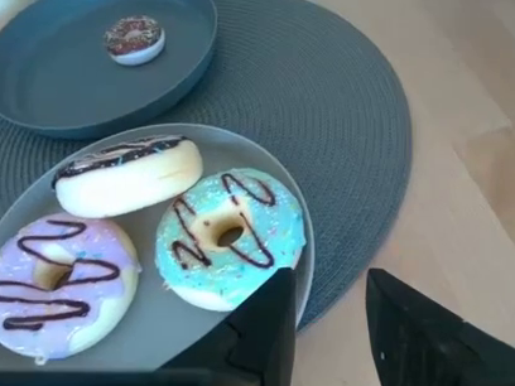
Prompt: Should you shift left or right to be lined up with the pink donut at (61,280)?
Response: left

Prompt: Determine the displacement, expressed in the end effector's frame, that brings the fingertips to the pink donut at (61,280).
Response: left by 14.3 centimeters, down by 5.2 centimeters, forward by 10.4 centimeters

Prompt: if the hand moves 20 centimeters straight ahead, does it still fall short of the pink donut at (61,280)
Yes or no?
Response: no

